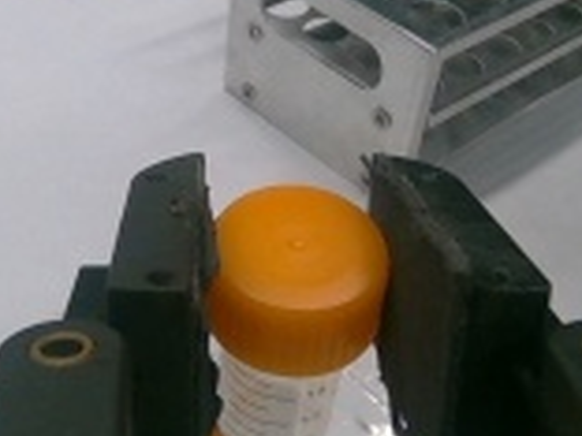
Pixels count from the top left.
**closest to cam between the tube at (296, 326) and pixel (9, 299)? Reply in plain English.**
The tube at (296, 326), it seems.

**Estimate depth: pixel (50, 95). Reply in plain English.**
It's roughly 34.9 centimetres from the lens.

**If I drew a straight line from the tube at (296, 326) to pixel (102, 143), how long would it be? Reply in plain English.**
It's about 25.1 centimetres.

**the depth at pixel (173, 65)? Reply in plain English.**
Looks like 37.4 centimetres.

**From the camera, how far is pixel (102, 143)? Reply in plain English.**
Looks like 32.9 centimetres.

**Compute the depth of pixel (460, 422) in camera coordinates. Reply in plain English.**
Close to 8.3 centimetres.

